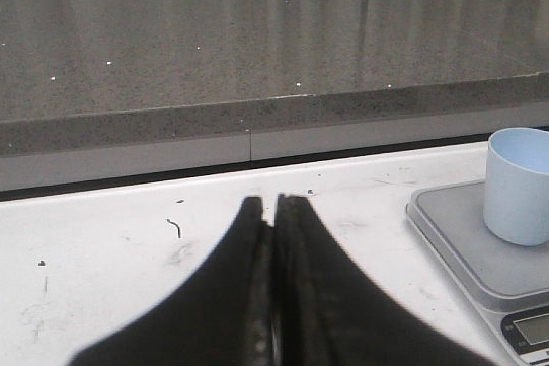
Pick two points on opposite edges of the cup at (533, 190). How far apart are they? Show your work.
True size ≈ 10.2 cm
Opposite edges: (528, 247), (540, 130)
Size in pixels = √((540 − 528)² + (247 − 130)²) = 118 px
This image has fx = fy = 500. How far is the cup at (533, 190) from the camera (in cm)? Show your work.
Depth = focal length × true size ÷ size in pixels = 500 × 10.2 ÷ 118 = 43.2 cm
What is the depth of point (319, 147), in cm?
62.9
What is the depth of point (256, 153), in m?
0.612
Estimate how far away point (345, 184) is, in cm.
58.3
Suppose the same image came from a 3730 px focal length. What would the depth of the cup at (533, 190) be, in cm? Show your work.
Depth = focal length × true size ÷ size in pixels = 3730 × 10.2 ÷ 118 = 322.4 cm
